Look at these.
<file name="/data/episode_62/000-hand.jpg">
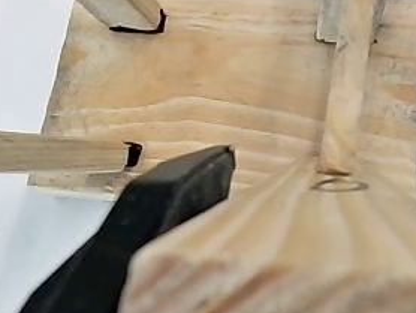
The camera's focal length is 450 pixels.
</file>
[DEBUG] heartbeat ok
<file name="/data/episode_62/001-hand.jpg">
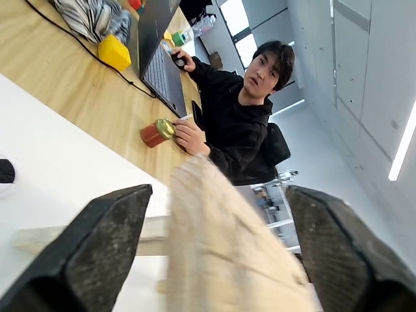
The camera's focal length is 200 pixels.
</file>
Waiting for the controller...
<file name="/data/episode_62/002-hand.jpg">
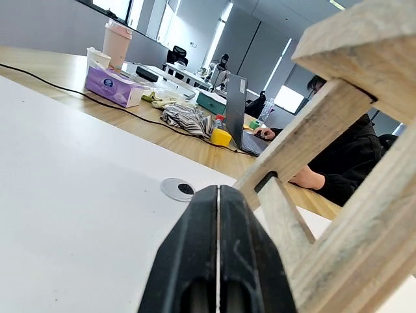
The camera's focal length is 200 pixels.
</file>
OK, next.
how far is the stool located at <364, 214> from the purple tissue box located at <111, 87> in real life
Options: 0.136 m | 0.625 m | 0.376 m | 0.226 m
0.625 m
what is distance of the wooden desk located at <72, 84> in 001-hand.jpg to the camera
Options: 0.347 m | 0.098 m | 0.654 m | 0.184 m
0.347 m
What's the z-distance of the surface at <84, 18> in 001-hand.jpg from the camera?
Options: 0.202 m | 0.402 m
0.402 m
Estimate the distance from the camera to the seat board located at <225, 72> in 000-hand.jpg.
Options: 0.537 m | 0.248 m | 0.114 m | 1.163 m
0.248 m
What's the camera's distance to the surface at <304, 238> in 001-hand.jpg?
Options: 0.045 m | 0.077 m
0.077 m
